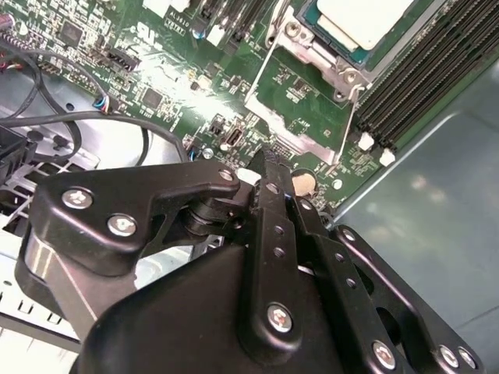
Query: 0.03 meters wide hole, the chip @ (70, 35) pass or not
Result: yep
